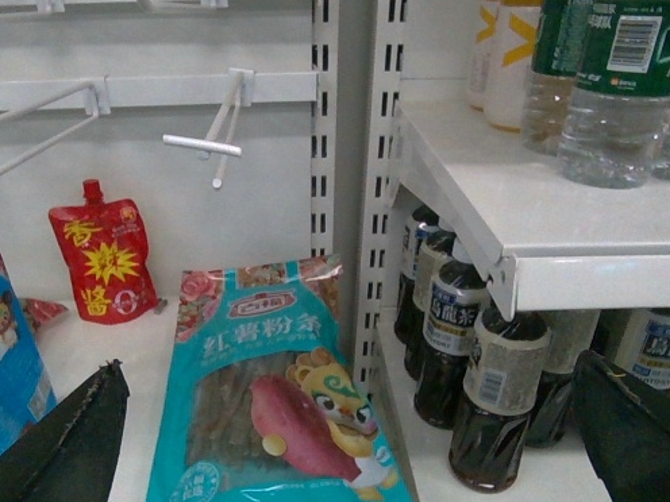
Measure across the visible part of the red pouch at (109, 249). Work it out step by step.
Physical span ≈ 9.3 cm
Endpoints: (67, 263), (147, 238)
Span in the image = √((147 - 67)² + (263 - 238)²) = 84 px
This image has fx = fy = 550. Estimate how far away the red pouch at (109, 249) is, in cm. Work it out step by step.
Distance from the camera = focal length × physical span / span in the image = 550 × 9.3 / 84 = 60.9 cm
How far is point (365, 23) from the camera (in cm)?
58.7
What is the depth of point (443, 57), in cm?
57.5
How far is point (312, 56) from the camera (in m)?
0.585
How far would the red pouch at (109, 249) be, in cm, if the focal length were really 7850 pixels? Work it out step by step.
Distance from the camera = focal length × physical span / span in the image = 7850 × 9.3 / 84 = 869.1 cm
